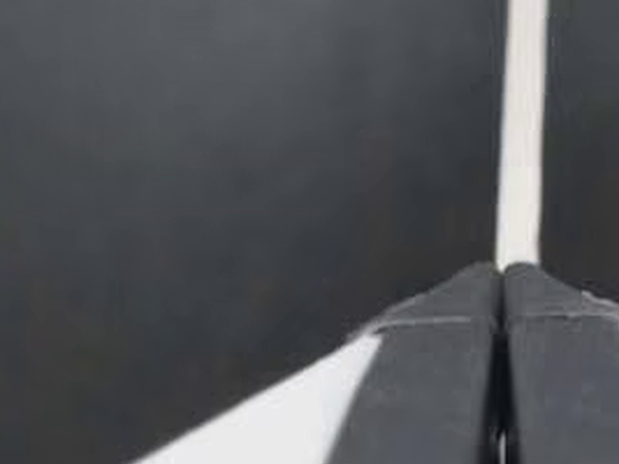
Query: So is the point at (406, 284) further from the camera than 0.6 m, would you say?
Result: nope
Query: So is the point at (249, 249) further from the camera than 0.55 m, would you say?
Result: nope
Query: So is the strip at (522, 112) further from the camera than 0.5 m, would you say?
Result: nope
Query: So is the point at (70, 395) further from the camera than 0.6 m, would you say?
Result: nope
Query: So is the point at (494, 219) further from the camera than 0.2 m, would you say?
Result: yep
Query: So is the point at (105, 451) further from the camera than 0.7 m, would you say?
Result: nope
